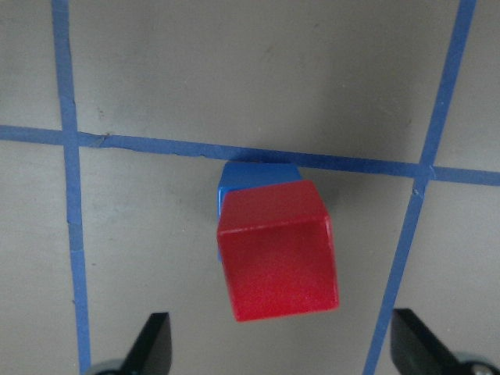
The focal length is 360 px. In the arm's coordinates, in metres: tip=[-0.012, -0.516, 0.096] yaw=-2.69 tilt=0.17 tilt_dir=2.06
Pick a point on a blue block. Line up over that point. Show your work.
Blue block: pixel (240, 176)
Going straight down, the gripper lands at: (278, 314)
Gap right in the image ≈ -0.018 m
Gap up in the image ≈ 0.049 m
Image right, in the arm's axes = (cos(yaw), sin(yaw)) = (cos(-2.69), sin(-2.69)) = (-0.900, -0.436)
Image up, in the arm's axes = (-sin(yaw), cos(yaw)) = (0.436, -0.900)
Move = gap right * image right + gap up * image up = -0.018 * (-0.900, -0.436) + 0.049 * (0.436, -0.900) = (0.038, -0.036) m
New position = tip + move = (-0.012, -0.516) + (0.038, -0.036) = (0.026, -0.552) m
Distance to move = sqrt(0.038^2 + (-0.036)^2) = 0.052 m
Already lined up (within 0.02 m)? 0.052 >= 0.02, so no
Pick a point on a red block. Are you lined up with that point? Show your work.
Red block: pixel (275, 234)
Going straight down, the gripper lands at: (278, 314)
Gap right in the image ≈ -0.001 m
Gap up in the image ≈ 0.039 m
Image right, in the arm's axes = (cos(yaw), sin(yaw)) = (cos(-2.69), sin(-2.69)) = (-0.900, -0.436)
Image up, in the arm's axes = (-sin(yaw), cos(yaw)) = (0.436, -0.900)
Move = gap right * image right + gap up * image up = -0.001 * (-0.900, -0.436) + 0.039 * (0.436, -0.900) = (0.018, -0.035) m
New position = tip + move = (-0.012, -0.516) + (0.018, -0.035) = (0.006, -0.551) m
Distance to move = sqrt(0.018^2 + (-0.035)^2) = 0.039 m
Lined up (within 0.02 m)? 0.039 >= 0.02, so no
